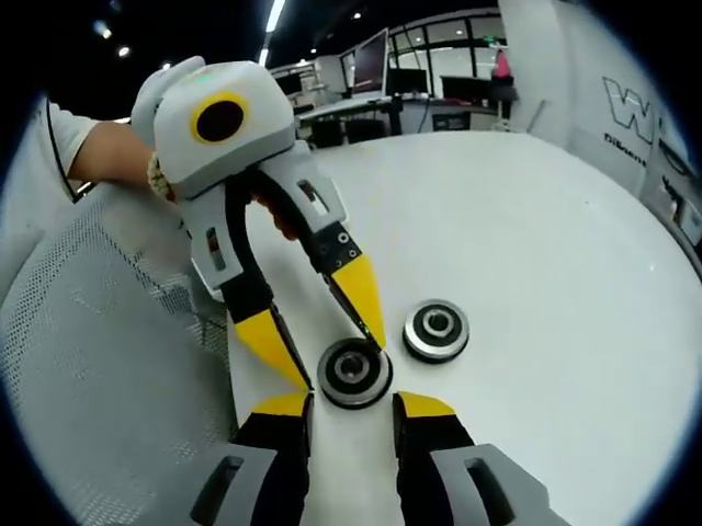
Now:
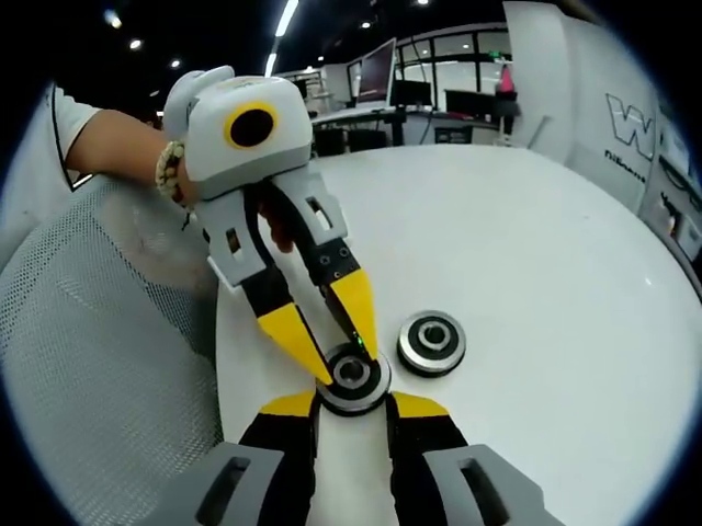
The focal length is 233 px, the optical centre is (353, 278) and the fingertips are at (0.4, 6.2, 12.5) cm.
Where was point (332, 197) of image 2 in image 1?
[326, 179]
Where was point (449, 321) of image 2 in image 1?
[452, 309]
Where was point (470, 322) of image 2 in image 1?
[473, 309]
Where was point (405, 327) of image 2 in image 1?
[410, 315]
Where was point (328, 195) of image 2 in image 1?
[321, 177]
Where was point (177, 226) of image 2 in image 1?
[176, 225]
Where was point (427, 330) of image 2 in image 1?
[431, 318]
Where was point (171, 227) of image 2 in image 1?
[173, 227]
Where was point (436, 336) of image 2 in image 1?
[439, 324]
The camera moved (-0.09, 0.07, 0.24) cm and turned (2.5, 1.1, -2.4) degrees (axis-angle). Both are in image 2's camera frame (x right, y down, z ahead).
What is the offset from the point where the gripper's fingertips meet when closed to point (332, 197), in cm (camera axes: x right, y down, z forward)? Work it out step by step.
Match in image 1: (326, 179)
Lens distortion: small
With the camera's turn undone = (326, 179) rotated by (-2.5, -1.1, 2.4) degrees = (326, 189)
Disparity in y = 189 − 197 = -8 px, too small to triangulate
Estimated depth ≈ 13.6 cm
Right of the camera ≈ -1.3 cm
Down from the camera ≈ -5.0 cm
Offset = (right, down, depth) − fingertips = (-1.3, -5.0, 13.6) − (0.4, 6.2, 12.5) = (-1.7, -11.2, 1.1) cm
Between the fingers? no
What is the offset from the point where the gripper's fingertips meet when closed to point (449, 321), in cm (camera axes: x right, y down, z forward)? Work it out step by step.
Match in image 1: (452, 309)
Lens distortion: small
With the camera's turn undone = (452, 309) rotated by (-2.5, -1.1, 2.4) degrees = (446, 323)
Disparity in x = 446 − 449 = -3 px, too small to triangulate
Estimated depth ≈ 13.4 cm
Right of the camera ≈ 5.9 cm
Down from the camera ≈ 2.6 cm
Offset = (right, down, depth) − fingertips = (5.9, 2.6, 13.4) − (0.4, 6.2, 12.5) = (5.5, -3.6, 0.9) cm
Between the fingers? no
